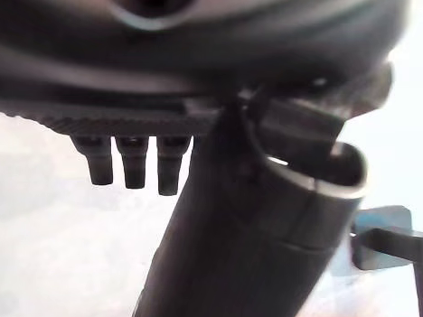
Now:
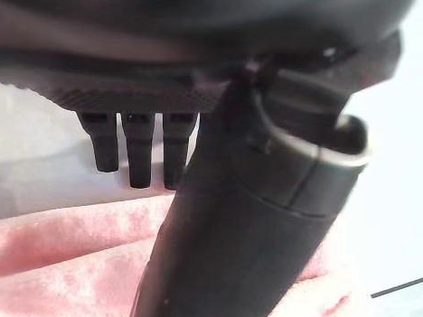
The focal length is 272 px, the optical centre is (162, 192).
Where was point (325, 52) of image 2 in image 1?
on the gripper
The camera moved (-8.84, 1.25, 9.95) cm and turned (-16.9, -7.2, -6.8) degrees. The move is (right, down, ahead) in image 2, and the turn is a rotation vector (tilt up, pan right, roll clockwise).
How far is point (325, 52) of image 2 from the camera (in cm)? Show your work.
Match in image 1: it moves with the camera, so can't triangulate
Estimated depth: about 5.5 cm
